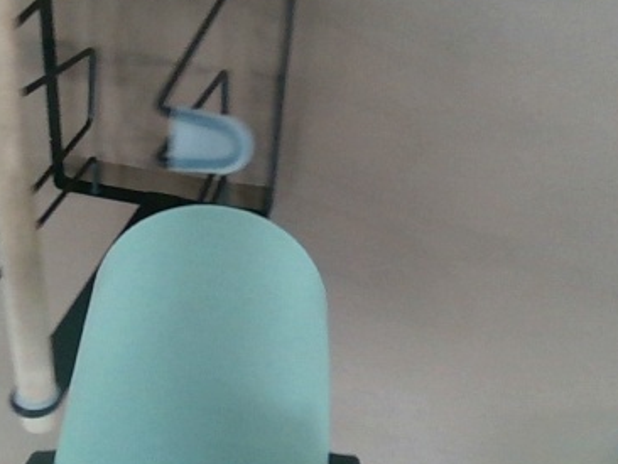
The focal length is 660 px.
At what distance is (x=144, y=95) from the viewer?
35.5 centimetres

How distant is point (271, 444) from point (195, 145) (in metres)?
0.11

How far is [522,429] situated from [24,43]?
1.309 feet

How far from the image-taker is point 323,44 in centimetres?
33.2

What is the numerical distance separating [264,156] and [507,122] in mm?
128

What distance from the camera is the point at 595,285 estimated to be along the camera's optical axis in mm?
390

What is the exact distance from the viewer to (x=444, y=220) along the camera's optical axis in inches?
14.88

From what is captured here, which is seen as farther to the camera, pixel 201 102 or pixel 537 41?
pixel 201 102

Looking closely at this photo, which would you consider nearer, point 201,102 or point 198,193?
point 201,102

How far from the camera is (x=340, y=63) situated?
0.34m

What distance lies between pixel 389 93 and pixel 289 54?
2.16 inches

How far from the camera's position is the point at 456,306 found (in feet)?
1.34

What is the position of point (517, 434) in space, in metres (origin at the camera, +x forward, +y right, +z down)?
(0.459, 0.142, 0.139)

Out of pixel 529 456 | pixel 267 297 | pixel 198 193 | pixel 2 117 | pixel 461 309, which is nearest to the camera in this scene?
pixel 267 297

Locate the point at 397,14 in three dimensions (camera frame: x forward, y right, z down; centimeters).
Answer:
(32.2, 4.2, -10.5)

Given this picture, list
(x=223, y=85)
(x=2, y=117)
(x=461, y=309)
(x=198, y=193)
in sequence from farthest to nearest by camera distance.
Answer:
(x=461, y=309) > (x=198, y=193) > (x=223, y=85) > (x=2, y=117)

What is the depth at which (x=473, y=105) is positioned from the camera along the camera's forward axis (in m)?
0.34

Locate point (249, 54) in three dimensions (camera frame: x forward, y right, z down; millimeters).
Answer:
(338, -31, -92)

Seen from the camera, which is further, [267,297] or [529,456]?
[529,456]

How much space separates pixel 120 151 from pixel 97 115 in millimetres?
24

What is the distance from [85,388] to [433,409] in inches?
14.00

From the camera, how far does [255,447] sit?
0.12 metres

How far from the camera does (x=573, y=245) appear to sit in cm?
37.8
